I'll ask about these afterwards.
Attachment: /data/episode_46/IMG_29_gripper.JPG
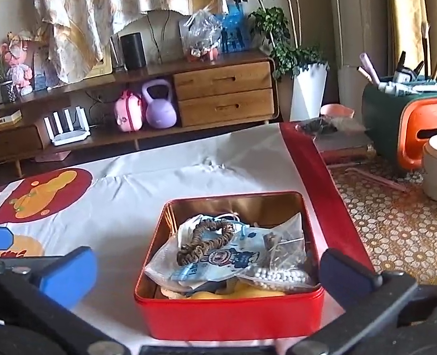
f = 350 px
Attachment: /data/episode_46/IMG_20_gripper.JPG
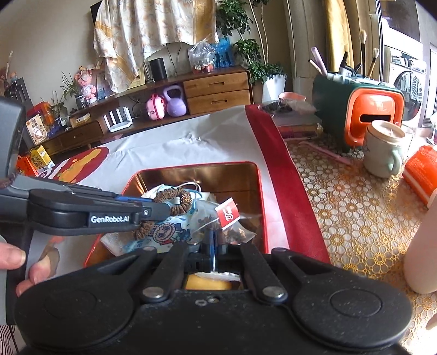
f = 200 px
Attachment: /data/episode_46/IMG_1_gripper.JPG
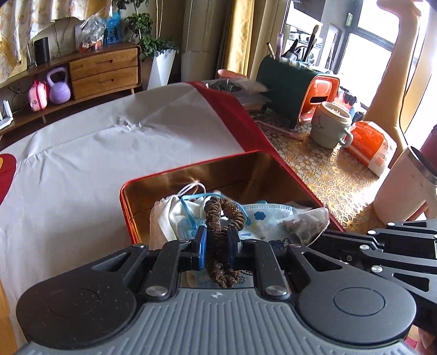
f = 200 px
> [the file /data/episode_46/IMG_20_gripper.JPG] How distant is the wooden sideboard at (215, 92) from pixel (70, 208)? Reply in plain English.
It comes to 156cm.
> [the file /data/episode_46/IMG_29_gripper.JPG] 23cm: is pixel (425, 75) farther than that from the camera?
yes
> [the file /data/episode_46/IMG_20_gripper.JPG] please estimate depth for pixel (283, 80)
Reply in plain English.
Around 144cm.
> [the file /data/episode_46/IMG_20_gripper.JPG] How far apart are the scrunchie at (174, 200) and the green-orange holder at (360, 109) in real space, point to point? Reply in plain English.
That's roughly 35cm.
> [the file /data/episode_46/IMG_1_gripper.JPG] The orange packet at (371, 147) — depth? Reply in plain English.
Approximately 36cm.
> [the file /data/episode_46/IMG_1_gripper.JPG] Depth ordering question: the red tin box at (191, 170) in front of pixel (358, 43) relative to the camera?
yes
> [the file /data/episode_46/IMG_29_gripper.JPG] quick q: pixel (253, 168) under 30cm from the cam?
no
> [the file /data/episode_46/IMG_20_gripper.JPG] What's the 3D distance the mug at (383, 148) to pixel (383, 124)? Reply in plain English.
Close to 7cm.
